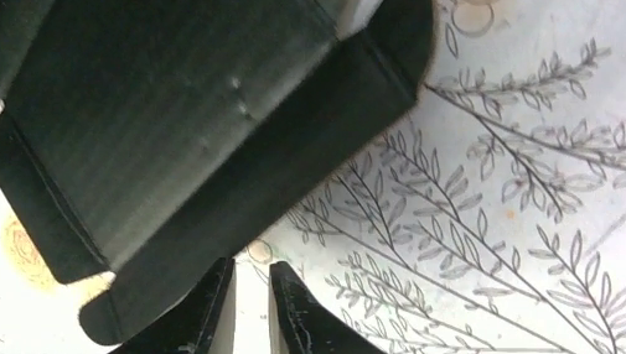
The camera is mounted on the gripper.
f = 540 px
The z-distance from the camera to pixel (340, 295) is 6.2 in.
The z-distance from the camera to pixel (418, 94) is 5.0 in.
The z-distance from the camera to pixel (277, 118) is 5.5 in.
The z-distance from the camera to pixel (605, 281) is 5.0 in.
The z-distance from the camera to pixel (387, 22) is 4.9 in.
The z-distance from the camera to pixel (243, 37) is 5.5 in.
